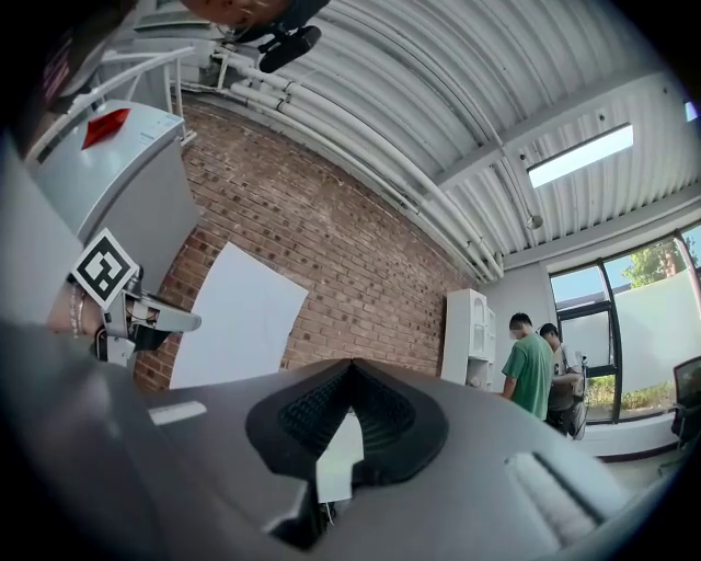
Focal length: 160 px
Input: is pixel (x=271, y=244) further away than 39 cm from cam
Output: Yes
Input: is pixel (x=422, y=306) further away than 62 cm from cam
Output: Yes
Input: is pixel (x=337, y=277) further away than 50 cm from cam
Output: Yes
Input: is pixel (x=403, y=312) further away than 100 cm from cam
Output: Yes
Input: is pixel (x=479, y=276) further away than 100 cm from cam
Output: Yes
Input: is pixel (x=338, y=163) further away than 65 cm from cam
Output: Yes
